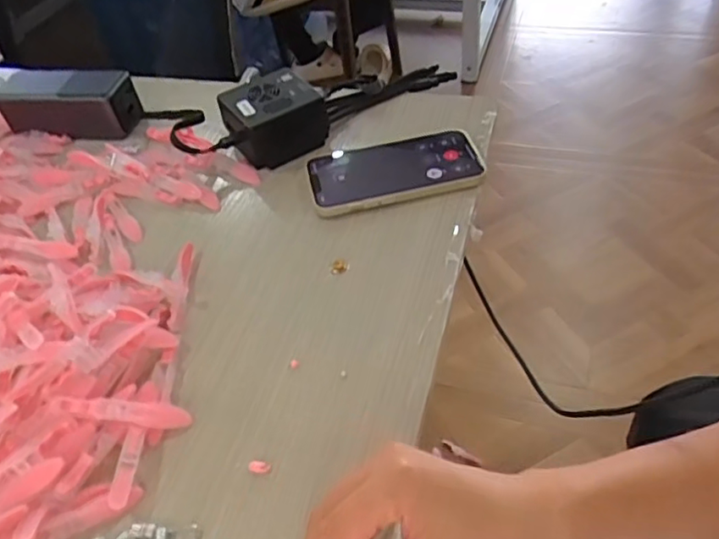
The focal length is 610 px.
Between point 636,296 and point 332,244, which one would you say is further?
point 636,296

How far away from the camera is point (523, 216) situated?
5.099 feet

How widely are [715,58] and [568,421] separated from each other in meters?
1.645

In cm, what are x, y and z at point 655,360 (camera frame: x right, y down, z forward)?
(61.4, 18.8, 125.2)

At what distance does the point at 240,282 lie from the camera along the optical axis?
1.514 feet

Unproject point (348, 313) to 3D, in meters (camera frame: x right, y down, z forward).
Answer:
(-0.008, 0.031, 0.431)

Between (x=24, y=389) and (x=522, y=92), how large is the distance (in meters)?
1.903

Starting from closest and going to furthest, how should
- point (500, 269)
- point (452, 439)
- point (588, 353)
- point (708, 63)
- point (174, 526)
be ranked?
point (174, 526) → point (452, 439) → point (588, 353) → point (500, 269) → point (708, 63)

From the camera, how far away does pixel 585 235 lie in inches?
58.76

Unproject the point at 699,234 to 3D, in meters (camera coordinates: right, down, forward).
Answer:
(0.827, -0.084, 1.465)

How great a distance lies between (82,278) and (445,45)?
6.896ft

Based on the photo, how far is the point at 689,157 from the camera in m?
1.712

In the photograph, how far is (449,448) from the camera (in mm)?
1120

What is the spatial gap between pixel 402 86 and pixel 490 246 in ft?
3.094

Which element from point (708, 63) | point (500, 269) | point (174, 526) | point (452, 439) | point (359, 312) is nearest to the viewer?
point (174, 526)

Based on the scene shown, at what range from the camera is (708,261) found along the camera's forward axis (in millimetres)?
1404

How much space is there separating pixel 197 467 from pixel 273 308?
0.408 feet

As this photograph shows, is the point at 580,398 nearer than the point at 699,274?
Yes

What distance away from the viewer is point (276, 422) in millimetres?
377

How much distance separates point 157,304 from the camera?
44.2 cm

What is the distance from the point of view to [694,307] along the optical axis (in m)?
1.318

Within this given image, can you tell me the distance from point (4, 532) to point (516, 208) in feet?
4.627

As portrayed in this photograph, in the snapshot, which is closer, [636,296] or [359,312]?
[359,312]
